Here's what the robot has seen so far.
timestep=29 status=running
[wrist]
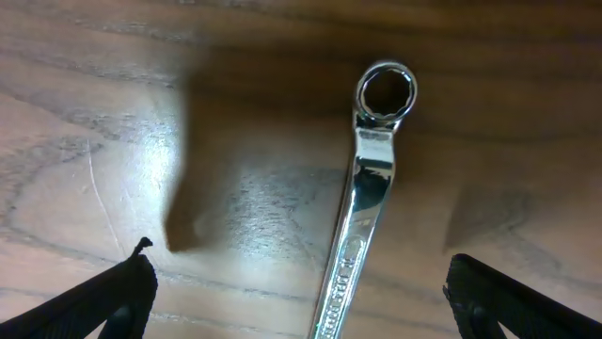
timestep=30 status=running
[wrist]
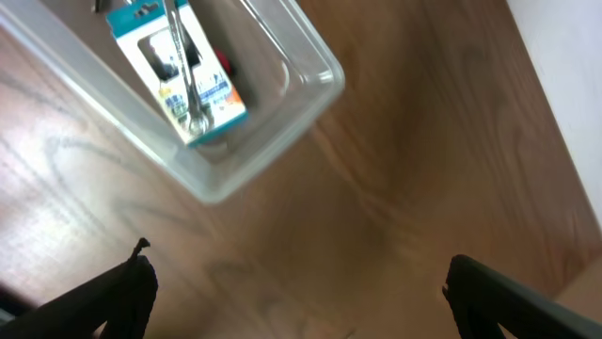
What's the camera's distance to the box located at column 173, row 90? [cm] 31.1 centimetres
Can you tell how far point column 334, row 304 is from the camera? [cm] 47.9 centimetres
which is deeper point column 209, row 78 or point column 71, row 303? point column 209, row 78
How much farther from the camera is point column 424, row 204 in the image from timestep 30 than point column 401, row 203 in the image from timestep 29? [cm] 38.4 centimetres
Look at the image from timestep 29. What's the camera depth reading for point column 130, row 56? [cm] 8.1 centimetres
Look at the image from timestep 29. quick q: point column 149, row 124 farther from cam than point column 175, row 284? no
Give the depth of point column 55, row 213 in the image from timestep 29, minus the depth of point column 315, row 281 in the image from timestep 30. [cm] -35.8 centimetres
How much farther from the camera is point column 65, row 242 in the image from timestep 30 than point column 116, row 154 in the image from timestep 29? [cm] 26.2 centimetres
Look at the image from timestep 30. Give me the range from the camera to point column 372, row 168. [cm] 44.1 centimetres
